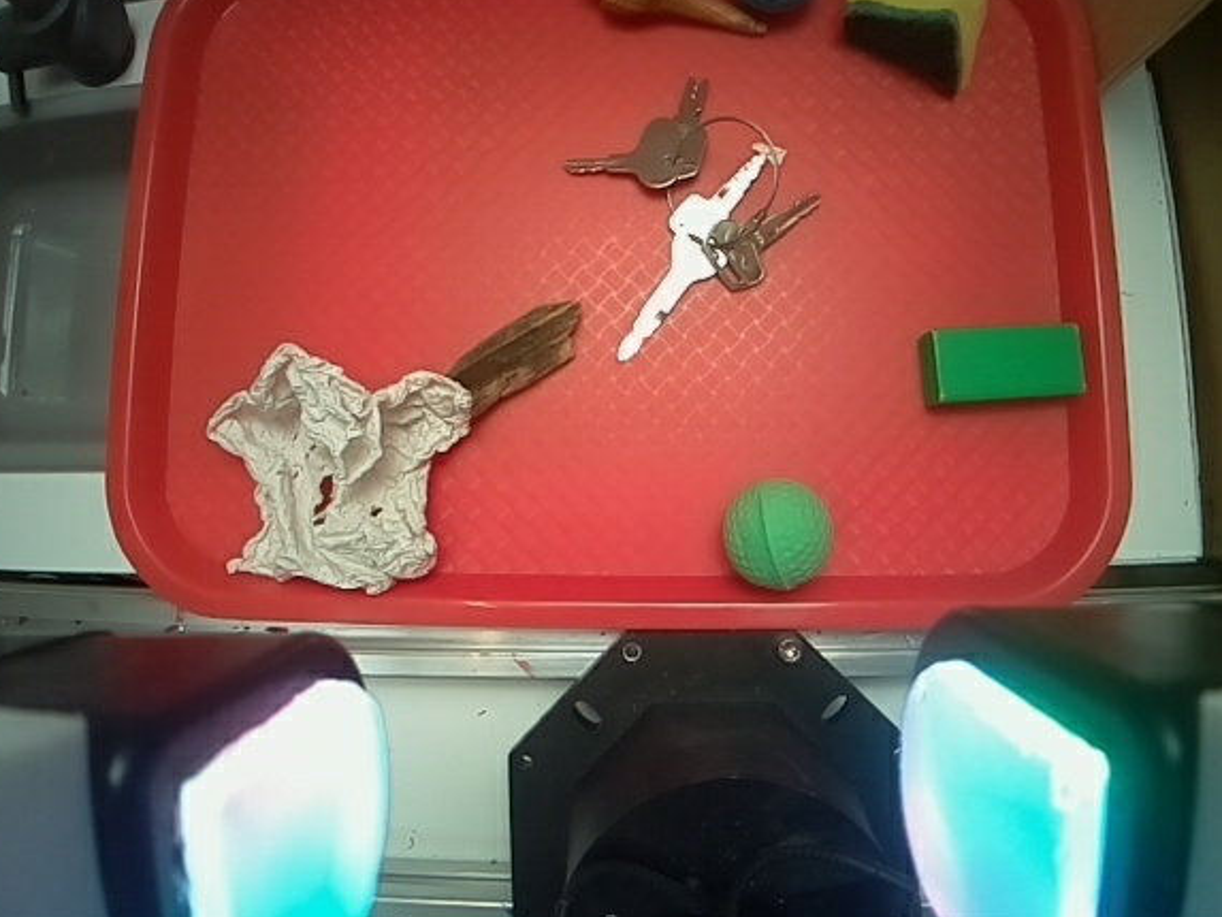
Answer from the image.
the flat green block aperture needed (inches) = 1.2
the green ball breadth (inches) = 1.6
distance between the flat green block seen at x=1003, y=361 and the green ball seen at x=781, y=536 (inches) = 4.6
